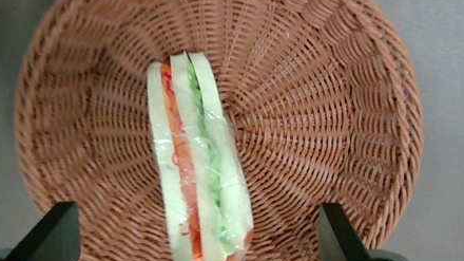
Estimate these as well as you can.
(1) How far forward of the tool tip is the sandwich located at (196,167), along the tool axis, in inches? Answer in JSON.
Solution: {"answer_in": 3.7}
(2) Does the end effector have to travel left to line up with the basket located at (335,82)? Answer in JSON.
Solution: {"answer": false}
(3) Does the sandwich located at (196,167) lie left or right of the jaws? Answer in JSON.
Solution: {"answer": "left"}
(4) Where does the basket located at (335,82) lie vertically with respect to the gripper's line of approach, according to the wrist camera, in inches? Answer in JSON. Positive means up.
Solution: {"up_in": 0.8}
